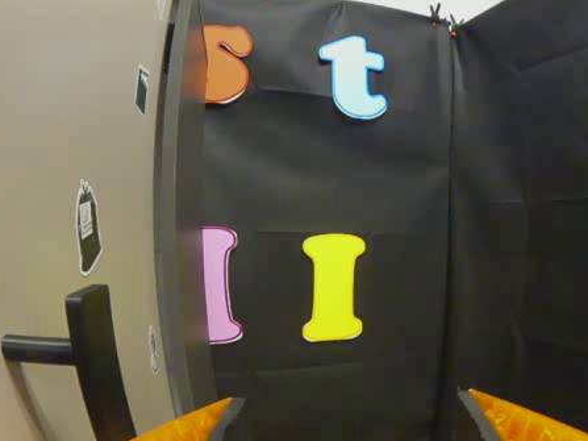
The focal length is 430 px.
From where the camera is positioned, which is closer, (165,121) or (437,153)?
(165,121)

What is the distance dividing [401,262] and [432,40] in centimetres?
84.0

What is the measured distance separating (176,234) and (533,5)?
1.051 m

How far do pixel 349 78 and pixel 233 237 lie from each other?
0.612 m

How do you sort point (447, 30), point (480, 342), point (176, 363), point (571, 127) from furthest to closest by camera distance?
point (447, 30)
point (480, 342)
point (571, 127)
point (176, 363)

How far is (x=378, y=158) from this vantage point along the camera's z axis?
1166mm

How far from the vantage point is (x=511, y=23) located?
3.046 ft

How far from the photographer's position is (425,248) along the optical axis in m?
1.175

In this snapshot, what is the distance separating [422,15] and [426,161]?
612mm

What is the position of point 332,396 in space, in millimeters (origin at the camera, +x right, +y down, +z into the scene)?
(95, 566, 1098)

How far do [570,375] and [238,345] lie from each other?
31.34 inches

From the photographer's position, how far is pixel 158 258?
424 millimetres

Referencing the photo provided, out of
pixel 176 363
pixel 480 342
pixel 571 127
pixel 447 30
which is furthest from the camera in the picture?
pixel 447 30

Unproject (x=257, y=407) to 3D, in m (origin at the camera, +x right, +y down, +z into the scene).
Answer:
(-0.113, 0.574, 1.045)

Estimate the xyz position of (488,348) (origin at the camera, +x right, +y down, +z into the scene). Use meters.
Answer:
(0.495, 0.382, 0.966)

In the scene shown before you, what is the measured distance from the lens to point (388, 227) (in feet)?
3.808

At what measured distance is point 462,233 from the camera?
1.125 m

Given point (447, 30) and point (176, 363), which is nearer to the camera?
point (176, 363)

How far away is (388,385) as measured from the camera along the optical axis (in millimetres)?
1133

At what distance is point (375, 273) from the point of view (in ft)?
3.761

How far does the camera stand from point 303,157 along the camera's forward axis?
1116 millimetres

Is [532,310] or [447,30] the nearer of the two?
[532,310]

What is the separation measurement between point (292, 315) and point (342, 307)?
141 millimetres
